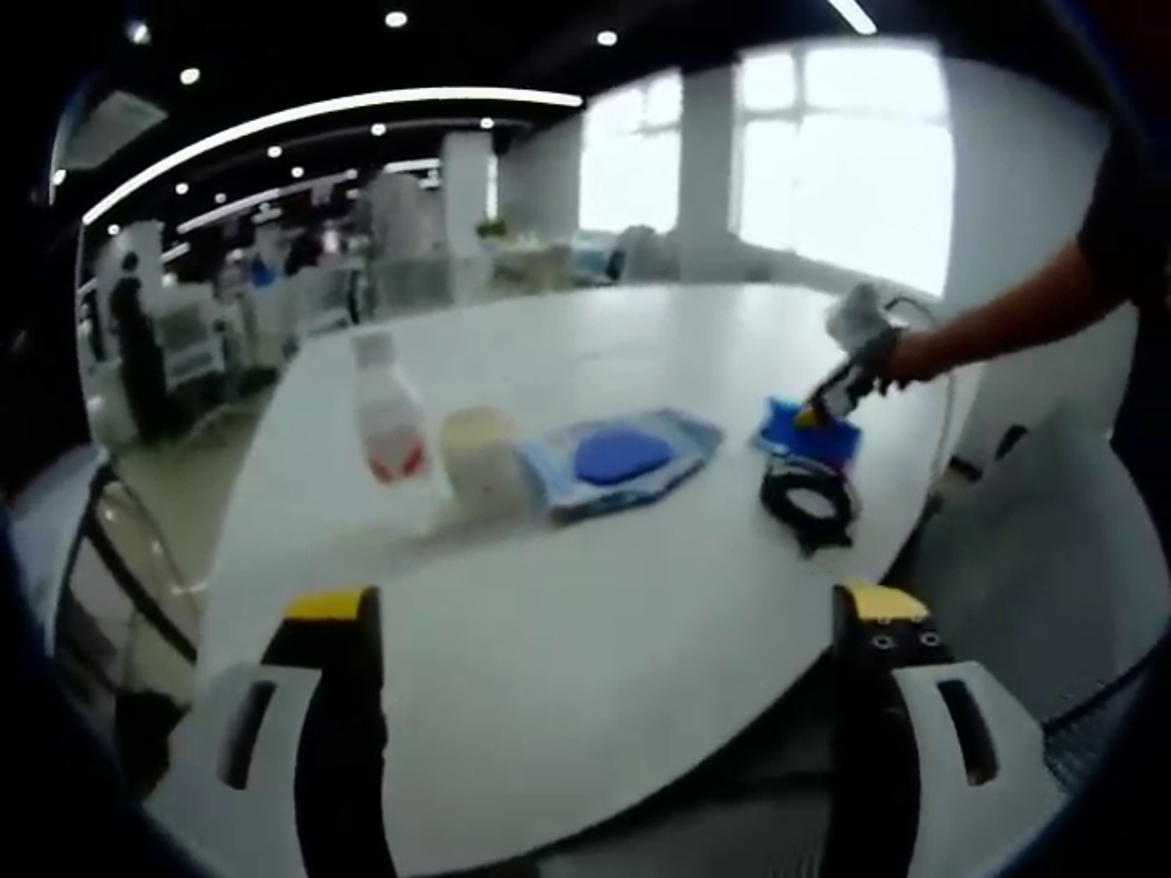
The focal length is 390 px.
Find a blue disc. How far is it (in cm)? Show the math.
Pixel: (615, 456)
Edges: (575, 457), (672, 457)
Span in the image = 672 - 575 = 97 px
Actual span: about 10.2 cm
Distance from the camera = focal length * actual span / span in the image = 390 * 10.2 / 97 = 41.0 cm
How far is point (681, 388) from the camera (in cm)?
59.3
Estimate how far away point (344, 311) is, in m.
2.116
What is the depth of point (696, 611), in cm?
25.3
